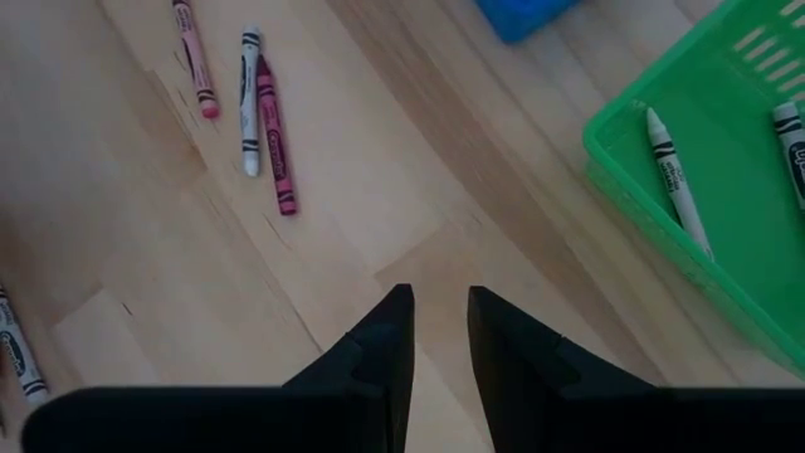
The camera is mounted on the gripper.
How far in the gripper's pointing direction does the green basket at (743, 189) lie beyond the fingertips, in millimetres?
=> 95 millimetres more.
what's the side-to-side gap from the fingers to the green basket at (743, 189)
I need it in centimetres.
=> Approximately 15.3 centimetres right.
